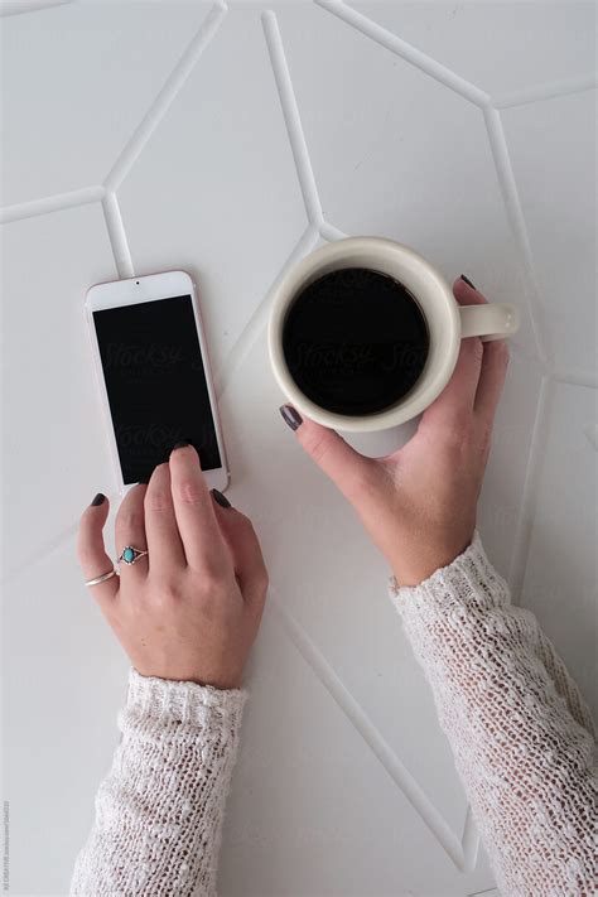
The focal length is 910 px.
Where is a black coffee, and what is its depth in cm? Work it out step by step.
Location: (355, 341)
Edge pixels: (348, 268), (361, 414)
Size in pixels = √((361 - 348)² + (414 - 268)²) = 147 px
True size ≈ 8.0 cm
Depth = focal length × true size / size in pixels = 910 × 8.0 / 147 = 49.5 cm
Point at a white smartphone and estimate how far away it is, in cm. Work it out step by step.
Location: (154, 375)
Edge pixels: (134, 279), (210, 486)
Size in pixels = √((210 - 134)² + (486 - 279)²) = 221 px
True size ≈ 13.8 cm
Depth = focal length × true size / size in pixels = 910 × 13.8 / 221 = 56.8 cm
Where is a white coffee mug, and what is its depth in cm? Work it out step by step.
Location: (430, 305)
Edge pixels: (269, 323), (516, 326)
Size in pixels = √((516 - 269)² + (326 - 323)²) = 247 px
True size ≈ 12.7 cm
Depth = focal length × true size / size in pixels = 910 × 12.7 / 247 = 46.8 cm
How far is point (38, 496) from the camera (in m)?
0.574
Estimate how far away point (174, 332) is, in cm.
57.1
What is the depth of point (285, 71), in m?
0.576
